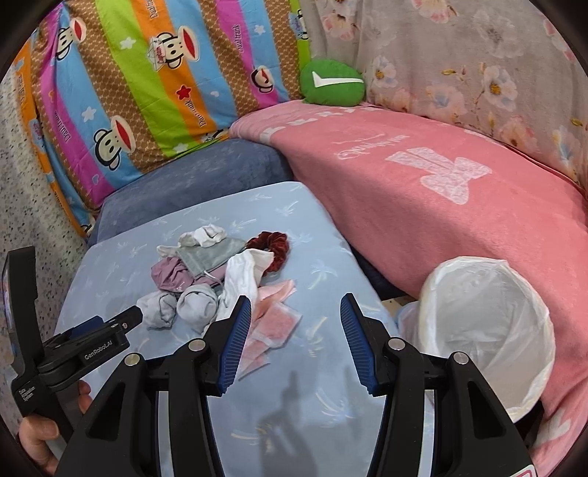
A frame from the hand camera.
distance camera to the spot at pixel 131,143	672 mm
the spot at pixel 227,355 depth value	77 mm
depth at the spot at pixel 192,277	295 mm
